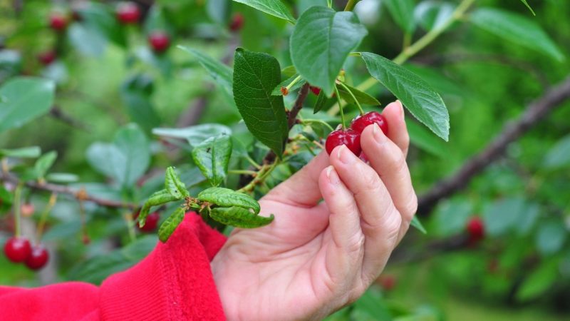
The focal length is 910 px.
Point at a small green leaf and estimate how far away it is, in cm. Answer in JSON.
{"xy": [261, 98], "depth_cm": 47.0}
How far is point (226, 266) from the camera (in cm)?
53.0
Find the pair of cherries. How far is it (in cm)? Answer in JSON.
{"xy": [355, 133], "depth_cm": 46.8}
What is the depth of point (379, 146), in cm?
45.7
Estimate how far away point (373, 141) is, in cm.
45.5
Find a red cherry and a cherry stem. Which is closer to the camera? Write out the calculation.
Red cherry: at (369, 120), depth ≈ 46.6 cm
Cherry stem: at (17, 210), depth ≈ 66.6 cm
Comparison: 46.6 < 66.6
Answer: red cherry
